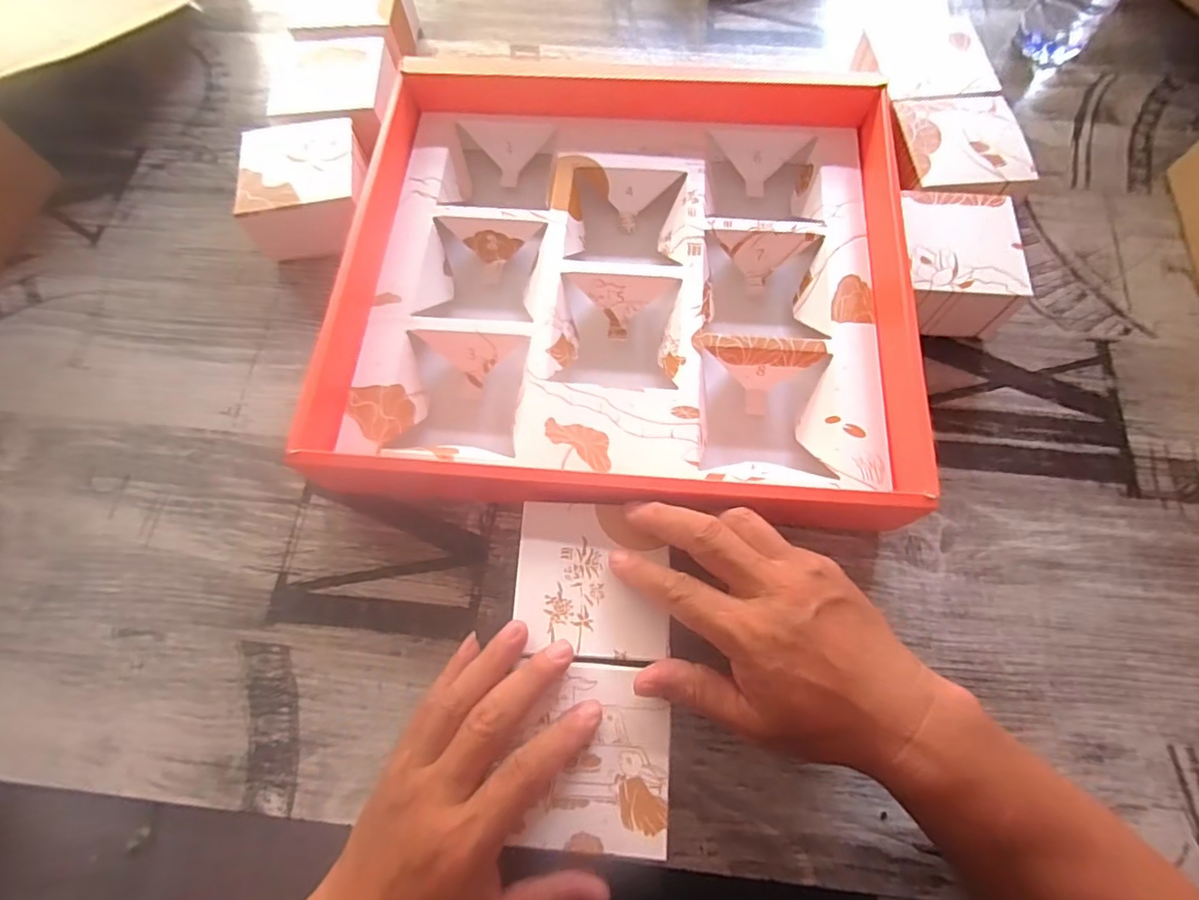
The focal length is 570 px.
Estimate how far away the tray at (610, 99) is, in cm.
41.6
